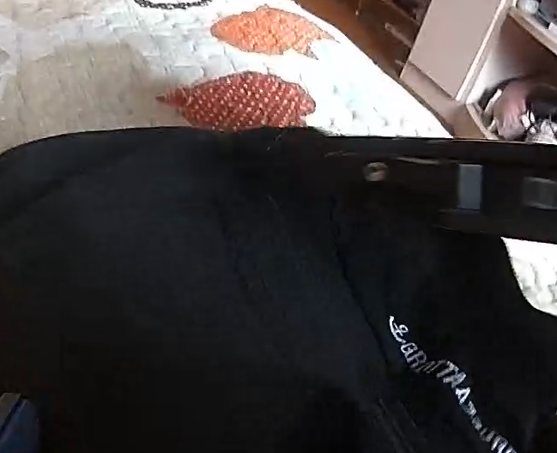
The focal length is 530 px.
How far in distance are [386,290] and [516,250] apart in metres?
0.158

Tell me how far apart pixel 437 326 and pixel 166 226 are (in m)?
0.095

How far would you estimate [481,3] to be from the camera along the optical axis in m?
1.417

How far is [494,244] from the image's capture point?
19.5 cm

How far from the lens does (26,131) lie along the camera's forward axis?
242mm

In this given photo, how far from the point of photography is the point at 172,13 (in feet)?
1.255

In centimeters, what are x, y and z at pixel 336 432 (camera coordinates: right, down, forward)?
(1.6, 5.1, 12.6)

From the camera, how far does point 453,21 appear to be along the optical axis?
1527 millimetres

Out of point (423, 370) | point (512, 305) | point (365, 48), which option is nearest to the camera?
point (423, 370)

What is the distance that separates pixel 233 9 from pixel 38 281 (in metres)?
0.341

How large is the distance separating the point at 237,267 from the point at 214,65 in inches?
8.39

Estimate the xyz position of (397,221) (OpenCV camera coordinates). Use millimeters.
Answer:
(42, -2, 185)

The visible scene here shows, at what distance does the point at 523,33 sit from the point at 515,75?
0.516ft

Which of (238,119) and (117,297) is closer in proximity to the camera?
(117,297)

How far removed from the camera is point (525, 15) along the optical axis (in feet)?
4.292

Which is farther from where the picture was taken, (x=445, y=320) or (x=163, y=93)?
(x=163, y=93)

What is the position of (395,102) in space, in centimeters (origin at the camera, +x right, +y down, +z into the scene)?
(8.8, -9.2, 38.2)

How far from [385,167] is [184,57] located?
0.779 feet

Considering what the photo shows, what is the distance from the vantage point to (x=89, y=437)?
114mm

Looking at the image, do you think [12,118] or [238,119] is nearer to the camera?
[12,118]

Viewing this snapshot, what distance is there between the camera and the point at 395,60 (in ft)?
6.356

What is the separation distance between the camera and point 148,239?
153 millimetres

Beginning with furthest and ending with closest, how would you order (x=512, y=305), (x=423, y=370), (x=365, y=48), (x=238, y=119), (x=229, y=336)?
(x=365, y=48)
(x=238, y=119)
(x=512, y=305)
(x=423, y=370)
(x=229, y=336)
